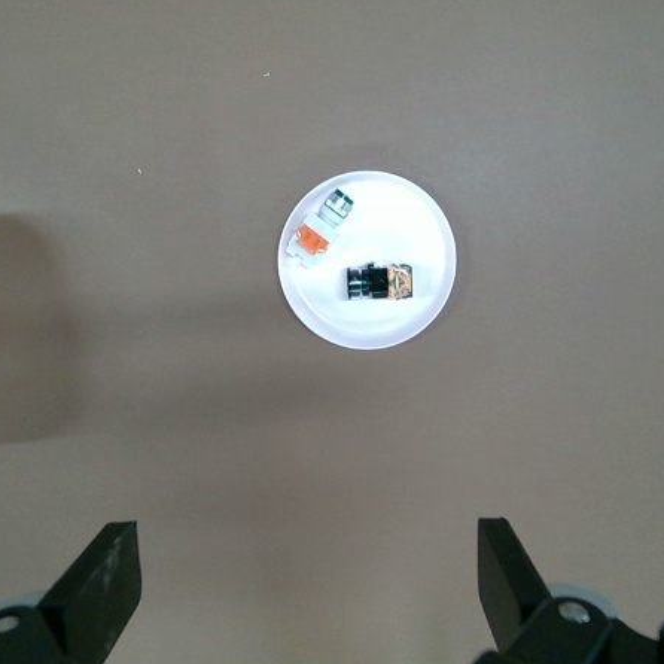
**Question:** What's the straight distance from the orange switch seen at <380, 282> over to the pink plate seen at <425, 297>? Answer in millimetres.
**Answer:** About 51 mm.

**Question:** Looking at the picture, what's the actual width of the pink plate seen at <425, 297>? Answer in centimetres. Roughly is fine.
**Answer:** About 19 cm.

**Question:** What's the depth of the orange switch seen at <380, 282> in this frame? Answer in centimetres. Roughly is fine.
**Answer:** The orange switch seen at <380, 282> sits about 60 cm away.

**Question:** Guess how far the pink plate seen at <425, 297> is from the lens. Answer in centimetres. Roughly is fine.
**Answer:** Approximately 61 cm.

